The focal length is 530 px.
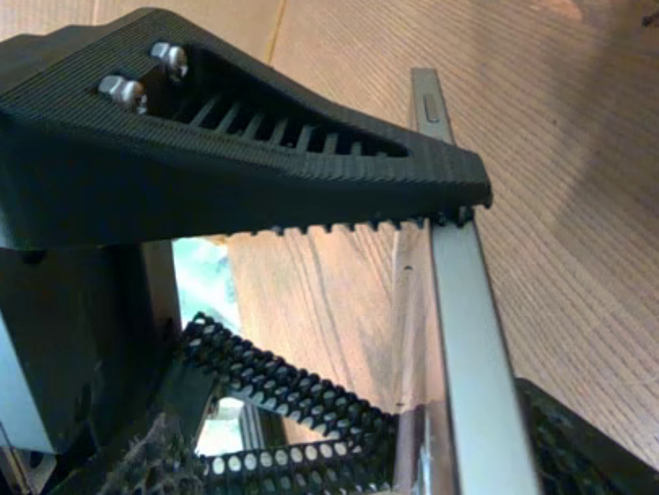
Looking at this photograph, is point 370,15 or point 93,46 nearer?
point 93,46

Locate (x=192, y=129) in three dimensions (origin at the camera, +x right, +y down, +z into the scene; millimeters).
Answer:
(-20, -18, 78)

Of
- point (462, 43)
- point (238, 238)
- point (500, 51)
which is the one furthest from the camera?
point (238, 238)

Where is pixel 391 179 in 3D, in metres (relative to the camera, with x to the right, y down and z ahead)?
(0.010, -0.011, 0.084)

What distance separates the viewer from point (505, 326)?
0.230 m

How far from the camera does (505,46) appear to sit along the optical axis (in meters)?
0.253

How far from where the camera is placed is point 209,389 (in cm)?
15.0

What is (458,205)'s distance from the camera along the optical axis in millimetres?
90

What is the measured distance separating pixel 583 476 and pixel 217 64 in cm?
9.2

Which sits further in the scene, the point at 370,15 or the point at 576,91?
the point at 370,15

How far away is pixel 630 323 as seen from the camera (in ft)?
0.576

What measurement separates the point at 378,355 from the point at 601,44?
0.208m

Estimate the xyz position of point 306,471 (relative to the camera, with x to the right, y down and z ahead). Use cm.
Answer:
(-0.6, 5.4, 12.8)

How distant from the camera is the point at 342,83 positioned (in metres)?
0.445

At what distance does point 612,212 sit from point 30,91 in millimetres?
183

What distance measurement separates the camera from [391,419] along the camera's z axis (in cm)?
14.3

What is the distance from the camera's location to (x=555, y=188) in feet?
0.699

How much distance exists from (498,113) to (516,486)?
8.91 inches

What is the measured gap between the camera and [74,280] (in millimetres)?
101

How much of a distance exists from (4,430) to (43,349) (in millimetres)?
18

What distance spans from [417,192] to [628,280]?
0.128m

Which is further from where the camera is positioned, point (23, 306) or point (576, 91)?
point (576, 91)

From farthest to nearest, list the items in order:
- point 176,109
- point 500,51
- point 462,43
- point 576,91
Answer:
point 462,43 > point 500,51 > point 576,91 > point 176,109
